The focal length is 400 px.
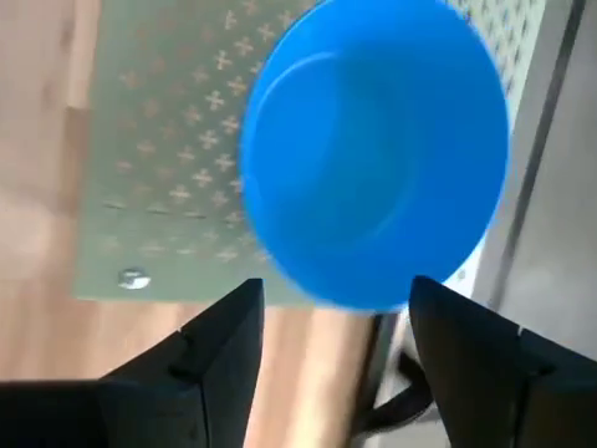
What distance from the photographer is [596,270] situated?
55.6 cm

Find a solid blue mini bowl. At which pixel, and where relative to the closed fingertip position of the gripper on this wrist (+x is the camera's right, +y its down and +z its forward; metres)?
[377,163], offset (0.027, -0.048, 0.089)

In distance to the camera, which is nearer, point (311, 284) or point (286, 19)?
point (311, 284)

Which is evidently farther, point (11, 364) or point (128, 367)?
point (11, 364)

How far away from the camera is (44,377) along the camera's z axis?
0.945 ft

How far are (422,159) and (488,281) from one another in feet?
1.069

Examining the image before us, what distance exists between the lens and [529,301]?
50.6 centimetres

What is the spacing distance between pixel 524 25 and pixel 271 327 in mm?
284

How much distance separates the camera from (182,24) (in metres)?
0.152

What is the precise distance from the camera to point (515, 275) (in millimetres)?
483

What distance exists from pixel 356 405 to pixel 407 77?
1.123ft

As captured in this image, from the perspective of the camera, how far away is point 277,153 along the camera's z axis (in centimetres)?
17.8

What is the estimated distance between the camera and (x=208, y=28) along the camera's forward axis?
0.156 meters

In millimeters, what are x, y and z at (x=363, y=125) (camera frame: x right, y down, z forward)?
(31, -47, 190)

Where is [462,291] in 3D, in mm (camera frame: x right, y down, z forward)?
(102, 42, 249)

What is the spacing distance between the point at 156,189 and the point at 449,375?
126mm

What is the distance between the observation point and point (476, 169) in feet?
0.590
